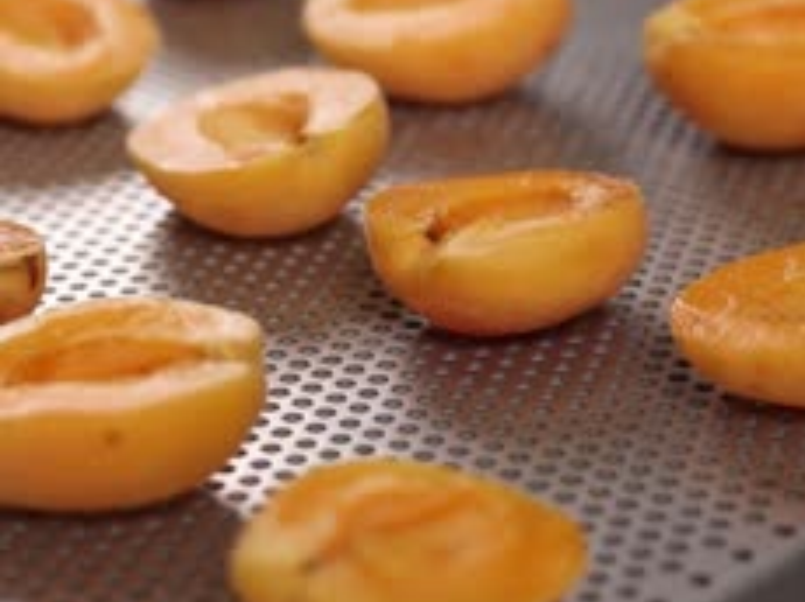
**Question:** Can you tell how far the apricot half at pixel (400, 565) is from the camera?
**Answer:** 55.8cm

